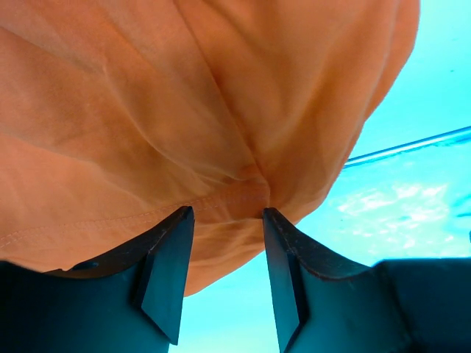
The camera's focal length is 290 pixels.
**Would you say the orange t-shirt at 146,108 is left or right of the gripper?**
left

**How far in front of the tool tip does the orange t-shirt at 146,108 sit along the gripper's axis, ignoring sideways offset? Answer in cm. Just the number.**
2.0

